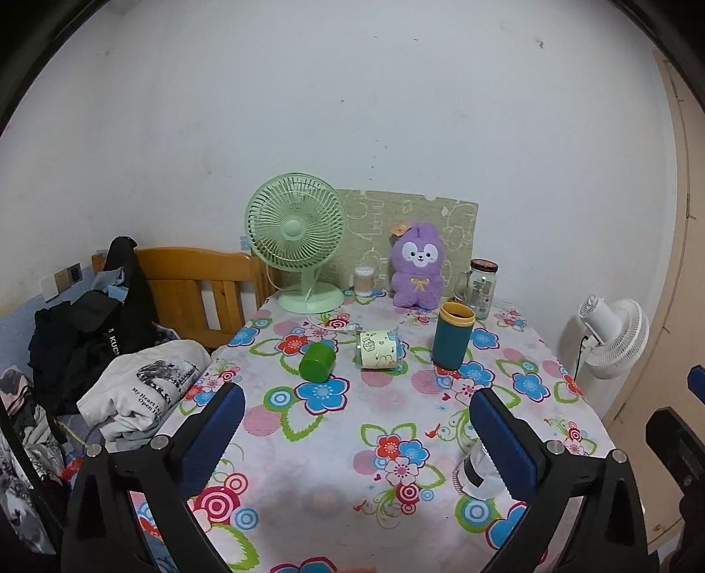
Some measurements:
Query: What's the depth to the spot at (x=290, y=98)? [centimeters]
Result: about 57.5cm
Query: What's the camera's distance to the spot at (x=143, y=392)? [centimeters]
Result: about 41.9cm
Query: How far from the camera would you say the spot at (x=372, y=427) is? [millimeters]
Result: about 348mm
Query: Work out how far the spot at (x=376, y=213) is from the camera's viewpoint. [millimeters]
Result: about 706mm
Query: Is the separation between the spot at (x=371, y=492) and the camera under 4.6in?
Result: no
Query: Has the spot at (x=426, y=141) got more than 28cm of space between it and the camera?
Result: yes
